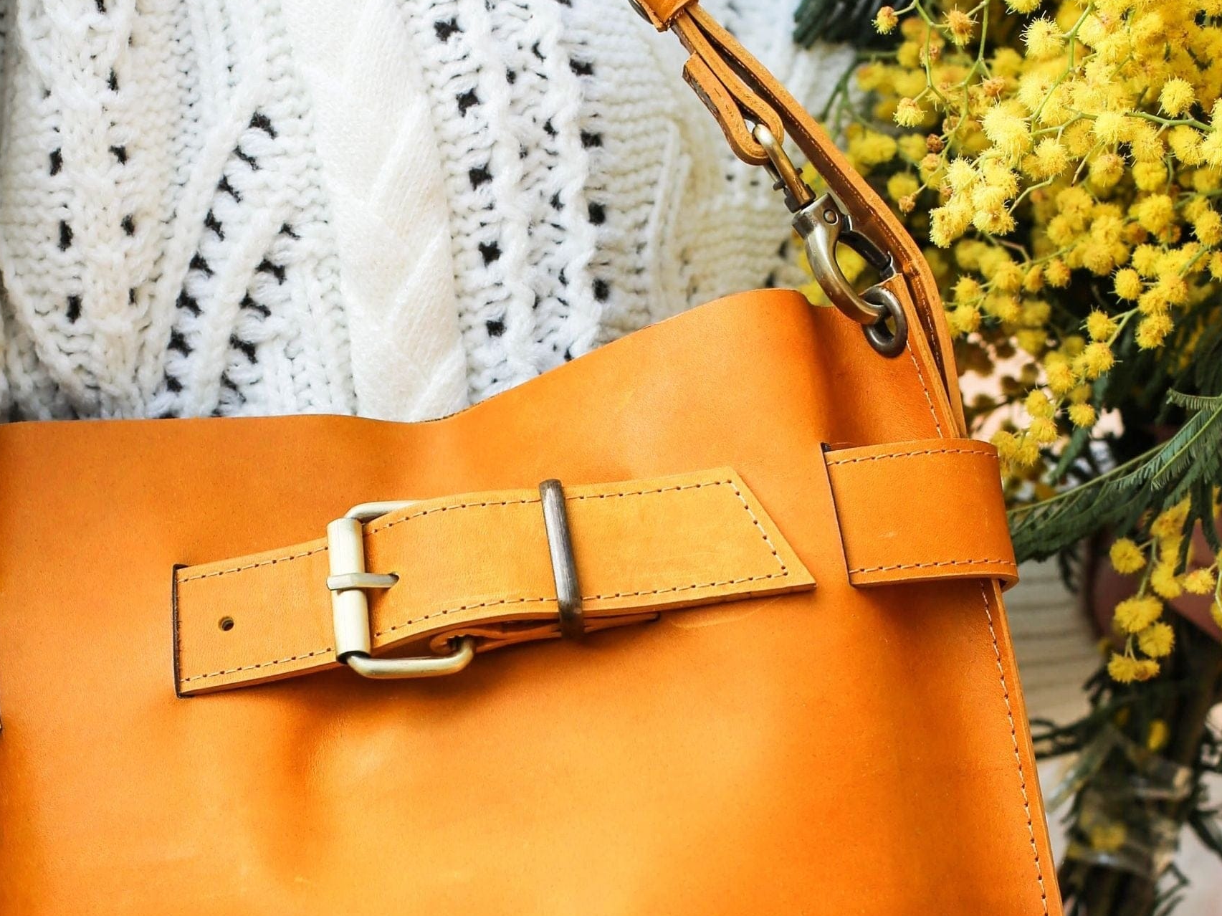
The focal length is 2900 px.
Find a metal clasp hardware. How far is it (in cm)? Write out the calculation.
Location: (358, 602)
Edges: (338, 519), (404, 674)
Span in the image = √((404 − 338)² + (674 − 519)²) = 168 px
Actual span ≈ 3.7 cm
Depth = focal length × actual span / span in the image = 2900 × 3.7 / 168 = 63.9 cm
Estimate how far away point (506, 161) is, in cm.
69.4
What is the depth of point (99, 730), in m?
0.645
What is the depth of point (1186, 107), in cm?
67.4
